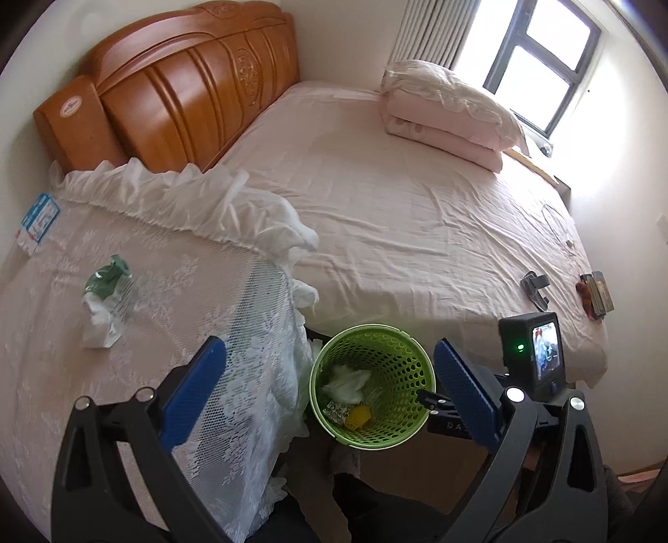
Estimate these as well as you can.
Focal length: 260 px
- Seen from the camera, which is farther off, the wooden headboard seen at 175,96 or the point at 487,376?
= wooden headboard seen at 175,96
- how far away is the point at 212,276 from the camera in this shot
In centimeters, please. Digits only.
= 23.6
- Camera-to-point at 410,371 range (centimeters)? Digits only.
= 55.6
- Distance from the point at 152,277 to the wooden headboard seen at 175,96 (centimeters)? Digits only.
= 58.0
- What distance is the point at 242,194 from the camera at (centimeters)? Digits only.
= 28.3
